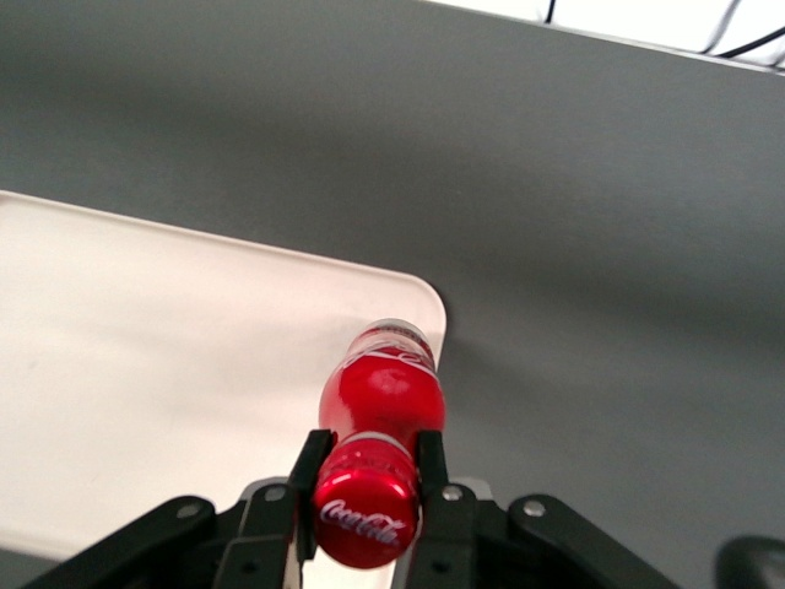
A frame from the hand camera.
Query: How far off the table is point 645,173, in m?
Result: Measured up from the table, point 645,173 is at 0.000 meters.
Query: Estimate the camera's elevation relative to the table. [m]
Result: The lens's height over the table is 0.350 meters.
